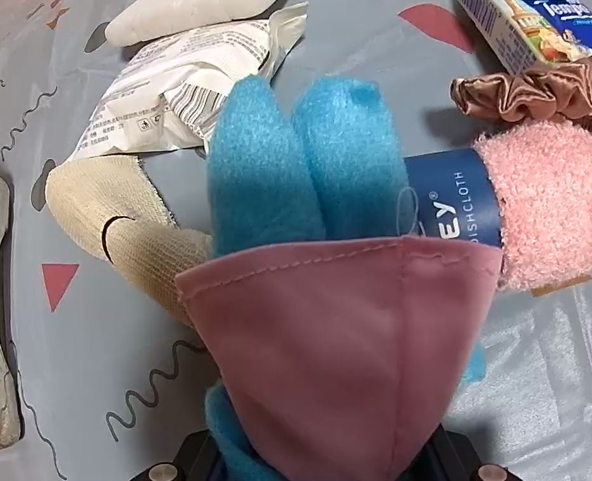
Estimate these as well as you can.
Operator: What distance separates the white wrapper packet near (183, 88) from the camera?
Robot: Estimated at 5.7 inches.
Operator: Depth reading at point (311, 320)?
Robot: I'd say 2.7 inches.
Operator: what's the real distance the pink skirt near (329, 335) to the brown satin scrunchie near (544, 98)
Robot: I get 3.6 inches.
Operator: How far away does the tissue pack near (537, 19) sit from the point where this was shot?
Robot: 4.4 inches or so.
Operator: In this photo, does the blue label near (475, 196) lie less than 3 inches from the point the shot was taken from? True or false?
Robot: False
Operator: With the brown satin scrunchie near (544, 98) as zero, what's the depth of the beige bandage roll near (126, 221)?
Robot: That's about 1.3 inches.
